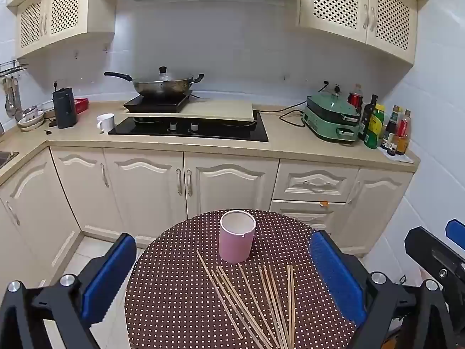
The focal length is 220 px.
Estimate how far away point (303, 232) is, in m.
0.60
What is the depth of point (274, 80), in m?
1.24
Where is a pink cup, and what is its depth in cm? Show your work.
Location: (238, 224)
Endpoints: (219, 235), (253, 237)
Apparent span = √((253 - 219)² + (237 - 235)²) = 34 px
Physical span ≈ 7.5 cm
Depth = focal length × physical span / apparent span = 220 × 7.5 / 34 = 48.5 cm
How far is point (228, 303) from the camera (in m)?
0.41
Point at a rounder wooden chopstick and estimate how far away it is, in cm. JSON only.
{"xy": [228, 312], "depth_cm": 38.5}
